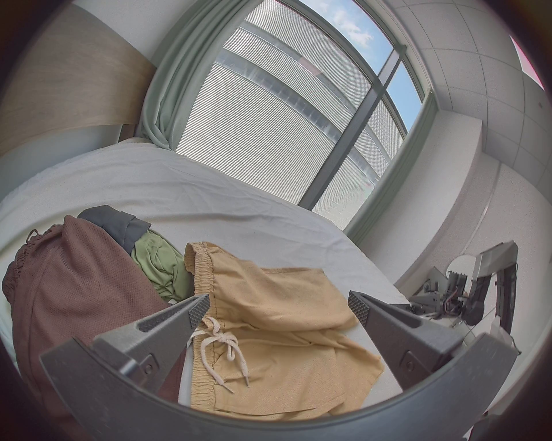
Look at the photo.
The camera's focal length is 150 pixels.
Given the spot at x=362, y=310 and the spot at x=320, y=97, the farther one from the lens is the spot at x=320, y=97.
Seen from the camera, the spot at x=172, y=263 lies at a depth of 21.7 cm.
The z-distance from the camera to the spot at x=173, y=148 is 86.7 cm.
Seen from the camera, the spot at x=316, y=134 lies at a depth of 125.8 cm.
